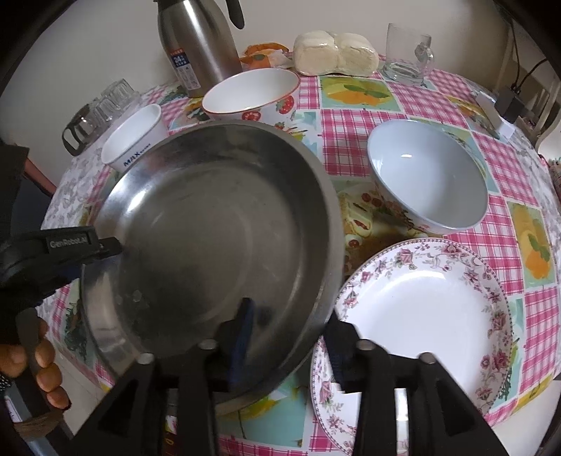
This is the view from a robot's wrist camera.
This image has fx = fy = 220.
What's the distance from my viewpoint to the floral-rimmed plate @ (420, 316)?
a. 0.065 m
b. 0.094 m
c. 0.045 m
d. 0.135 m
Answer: d.
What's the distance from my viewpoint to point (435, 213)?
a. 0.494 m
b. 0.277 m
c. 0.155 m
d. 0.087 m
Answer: c.
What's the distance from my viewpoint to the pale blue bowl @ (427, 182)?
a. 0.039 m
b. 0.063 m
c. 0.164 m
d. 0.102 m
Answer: c.
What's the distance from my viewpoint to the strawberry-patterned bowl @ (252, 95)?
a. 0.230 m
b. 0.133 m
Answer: a.
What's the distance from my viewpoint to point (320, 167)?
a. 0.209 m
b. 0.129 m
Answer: b.
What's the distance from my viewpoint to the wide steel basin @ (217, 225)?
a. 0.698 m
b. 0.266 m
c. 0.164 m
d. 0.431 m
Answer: c.
